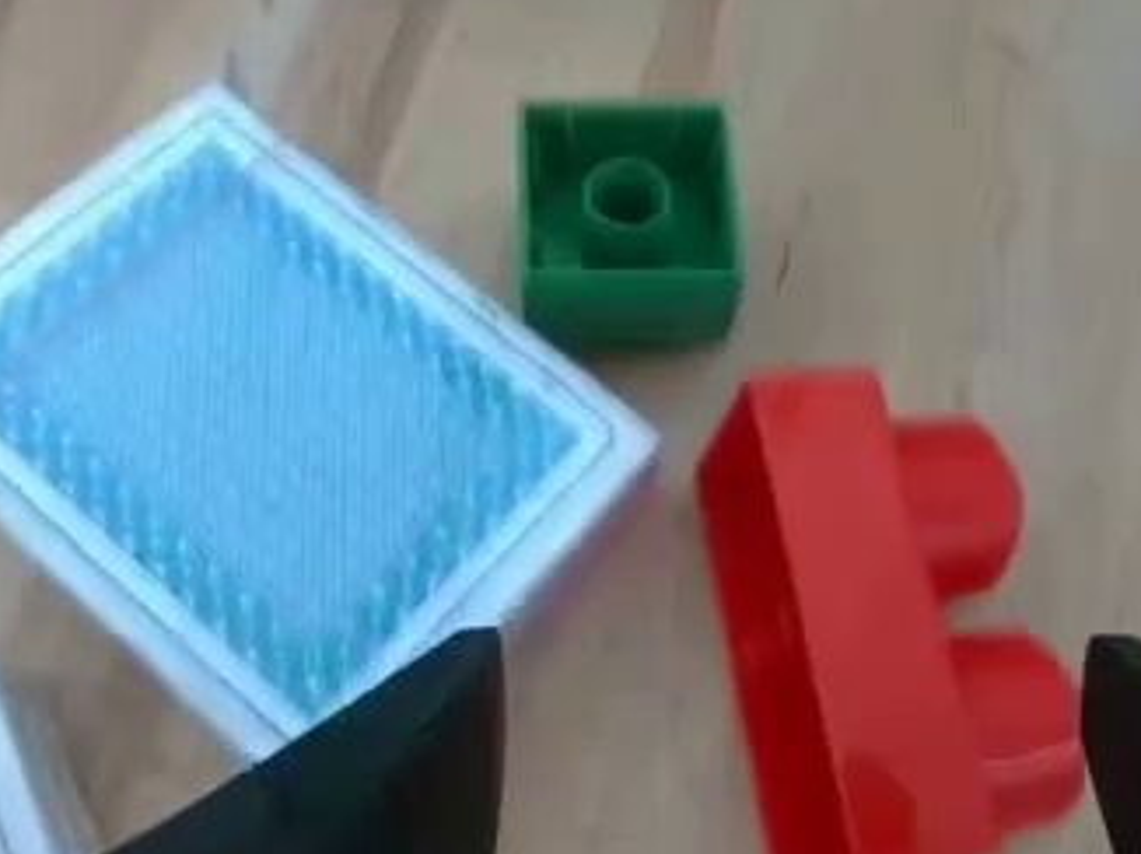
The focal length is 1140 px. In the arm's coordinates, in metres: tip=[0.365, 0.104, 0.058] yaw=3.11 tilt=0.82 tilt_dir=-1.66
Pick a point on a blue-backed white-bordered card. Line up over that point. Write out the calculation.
Blue-backed white-bordered card: at (253, 421)
Going straight down, the gripper lands at: (754, 787)
Offset right in the image ≈ -0.069 m
Offset up in the image ≈ 0.044 m
Image right, in the arm's axes = (cos(yaw), sin(yaw)) = (cos(3.11), sin(3.11)) = (-1.000, 0.032)
Image up, in the arm's axes = (-sin(yaw), cos(yaw)) = (-0.032, -1.000)
Move = offset right × image right + offset up × image up = -0.069 × (-1.000, 0.032) + 0.044 × (-0.032, -1.000) = (0.068, -0.046) m
Goal = tip + move = (0.365, 0.104) + (0.068, -0.046) = (0.433, 0.058) m
Length of the move = √(0.068² + (-0.046)²) = 0.082 m
Lined up before moving (within 0.02 m)? 0.082 ≥ 0.02, so no
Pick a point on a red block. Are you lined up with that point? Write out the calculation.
Red block: at (915, 736)
Going straight down, the gripper lands at: (754, 787)
Offset right in the image ≈ 0.017 m
Offset up in the image ≈ 0.003 m
Image right, in the arm's axes = (cos(yaw), sin(yaw)) = (cos(3.11), sin(3.11)) = (-1.000, 0.032)
Image up, in the arm's axes = (-sin(yaw), cos(yaw)) = (-0.032, -1.000)
Move = offset right × image right + offset up × image up = 0.017 × (-1.000, 0.032) + 0.003 × (-0.032, -1.000) = (-0.017, -0.002) m
Goal = tip + move = (0.365, 0.104) + (-0.017, -0.002) = (0.348, 0.102) m
Length of the move = √((-0.017)² + (-0.002)²) = 0.017 m
Lined up (within 0.02 m)? 0.017 < 0.02, so yes
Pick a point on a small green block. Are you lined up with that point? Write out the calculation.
Small green block: at (628, 162)
Going straight down, the gripper lands at: (754, 787)
Offset right in the image ≈ -0.020 m
Offset up in the image ≈ 0.086 m
Image right, in the arm's axes = (cos(yaw), sin(yaw)) = (cos(3.11), sin(3.11)) = (-1.000, 0.032)
Image up, in the arm's axes = (-sin(yaw), cos(yaw)) = (-0.032, -1.000)
Move = offset right × image right + offset up × image up = -0.020 × (-1.000, 0.032) + 0.086 × (-0.032, -1.000) = (0.017, -0.087) m
Goal = tip + move = (0.365, 0.104) + (0.017, -0.087) = (0.382, 0.017) m
Length of the move = √(0.017² + (-0.087)²) = 0.089 m
Lined up (within 0.02 m)? 0.089 ≥ 0.02, so no
